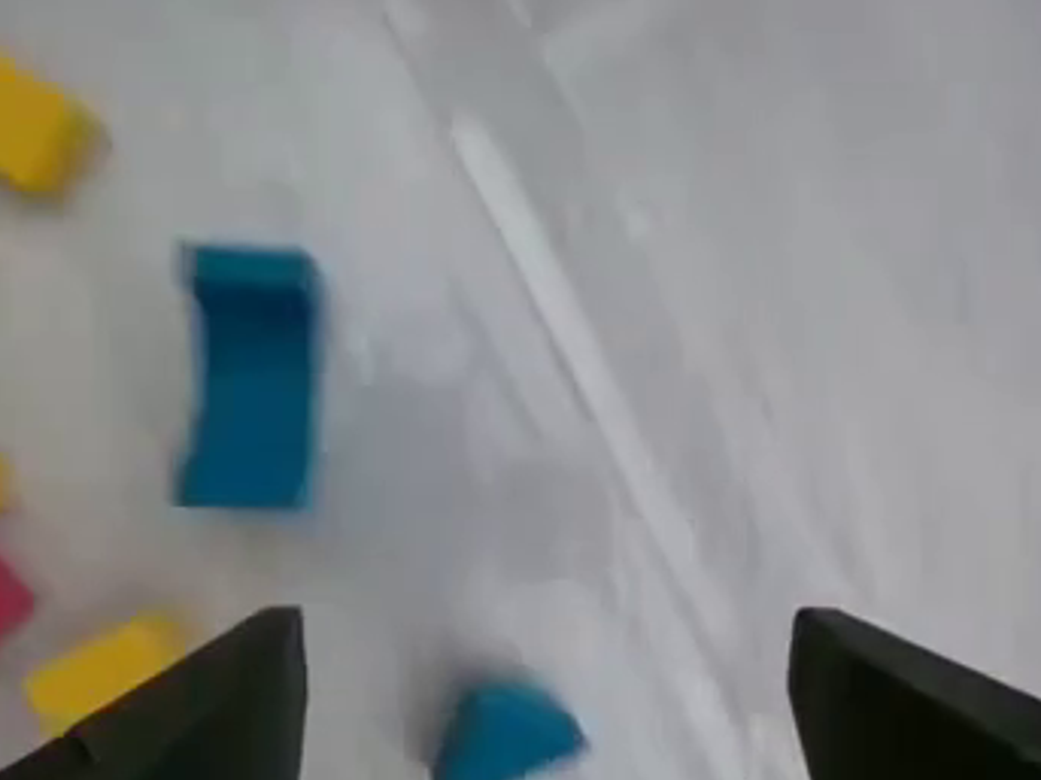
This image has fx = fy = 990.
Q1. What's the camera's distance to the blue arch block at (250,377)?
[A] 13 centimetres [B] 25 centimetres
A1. [B]

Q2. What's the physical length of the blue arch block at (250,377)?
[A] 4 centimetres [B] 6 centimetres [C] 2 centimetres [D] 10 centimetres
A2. [B]

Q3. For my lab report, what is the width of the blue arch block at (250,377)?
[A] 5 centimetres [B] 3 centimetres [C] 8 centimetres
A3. [B]

